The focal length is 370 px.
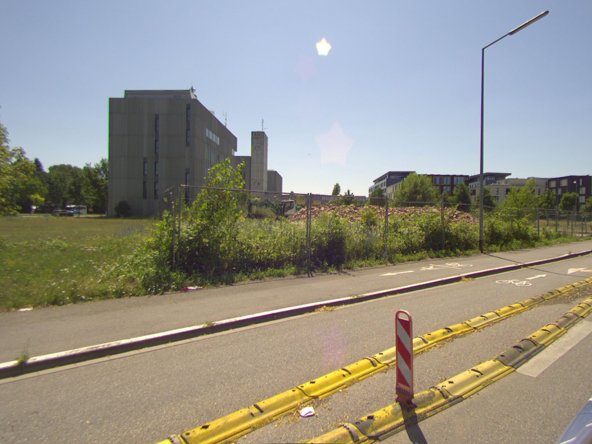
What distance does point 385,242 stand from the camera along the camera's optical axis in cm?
1198

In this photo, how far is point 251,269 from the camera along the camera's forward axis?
8.59 m

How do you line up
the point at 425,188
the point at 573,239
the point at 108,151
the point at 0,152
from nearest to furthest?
1. the point at 0,152
2. the point at 573,239
3. the point at 425,188
4. the point at 108,151

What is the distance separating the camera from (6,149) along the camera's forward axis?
1011 centimetres

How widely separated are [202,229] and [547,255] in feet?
46.0

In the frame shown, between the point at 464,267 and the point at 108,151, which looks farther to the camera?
the point at 108,151

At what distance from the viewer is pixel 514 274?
33.3 feet

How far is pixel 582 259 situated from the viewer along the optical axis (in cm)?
1433

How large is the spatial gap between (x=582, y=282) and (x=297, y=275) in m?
6.65

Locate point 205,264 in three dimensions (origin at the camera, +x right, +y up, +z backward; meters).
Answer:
(-1.98, -0.90, -8.10)

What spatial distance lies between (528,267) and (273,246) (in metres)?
8.54

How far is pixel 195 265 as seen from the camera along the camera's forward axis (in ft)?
26.2

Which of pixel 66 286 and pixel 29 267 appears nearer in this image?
pixel 66 286

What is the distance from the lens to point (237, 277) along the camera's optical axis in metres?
7.89

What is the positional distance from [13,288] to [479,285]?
912 cm

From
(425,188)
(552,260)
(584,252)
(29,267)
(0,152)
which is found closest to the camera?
(29,267)

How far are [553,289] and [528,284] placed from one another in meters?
0.74

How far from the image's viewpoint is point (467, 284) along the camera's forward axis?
337 inches

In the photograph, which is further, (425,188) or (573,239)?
(425,188)

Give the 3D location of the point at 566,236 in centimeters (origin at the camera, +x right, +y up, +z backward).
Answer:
(1750, -88, -2326)

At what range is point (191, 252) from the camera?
7.89 m

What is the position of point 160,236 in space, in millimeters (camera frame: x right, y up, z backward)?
(-3040, -310, -8350)

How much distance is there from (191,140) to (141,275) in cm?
7156
